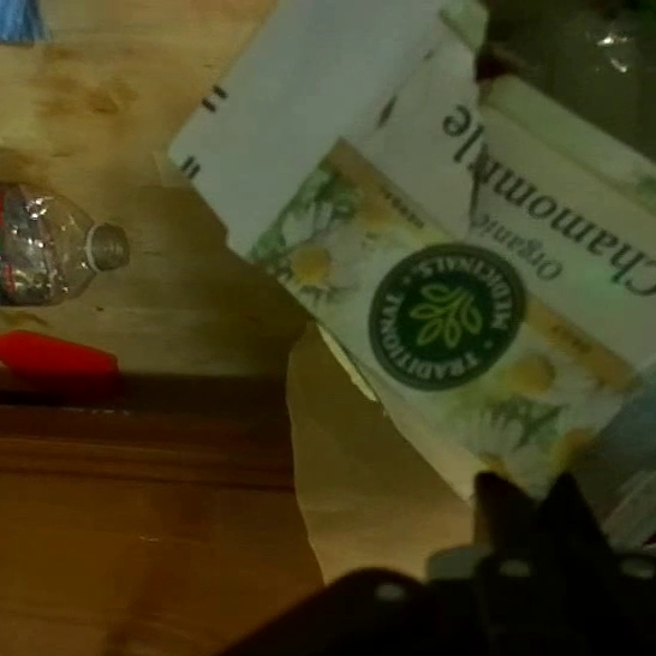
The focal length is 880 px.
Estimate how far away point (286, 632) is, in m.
0.110
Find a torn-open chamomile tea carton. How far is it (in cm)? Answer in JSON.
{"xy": [517, 272], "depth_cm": 16.9}
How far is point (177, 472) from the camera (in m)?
0.463
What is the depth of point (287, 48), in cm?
17.1
